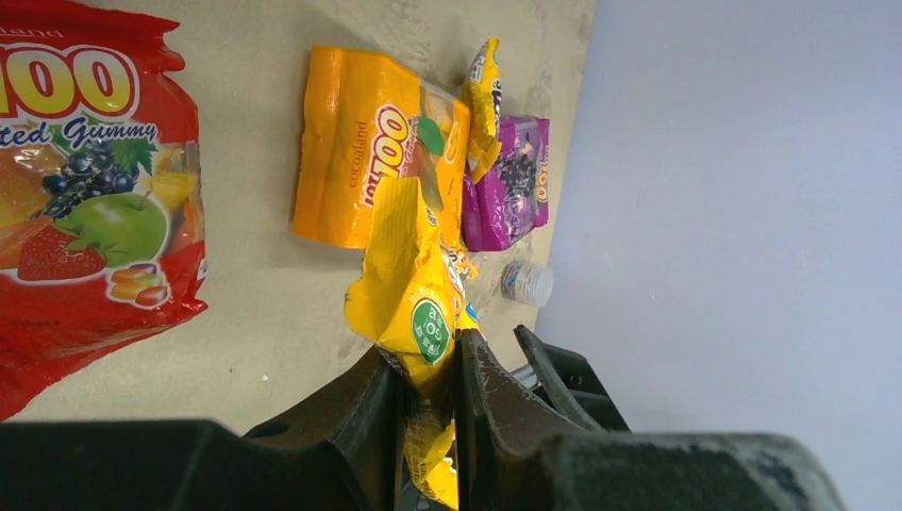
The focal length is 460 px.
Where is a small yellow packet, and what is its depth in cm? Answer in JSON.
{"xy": [483, 82], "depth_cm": 42.5}
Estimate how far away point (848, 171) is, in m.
0.589
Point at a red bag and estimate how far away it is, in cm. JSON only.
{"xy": [101, 210], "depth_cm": 17.3}
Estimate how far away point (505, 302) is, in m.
0.677
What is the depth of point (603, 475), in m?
0.031
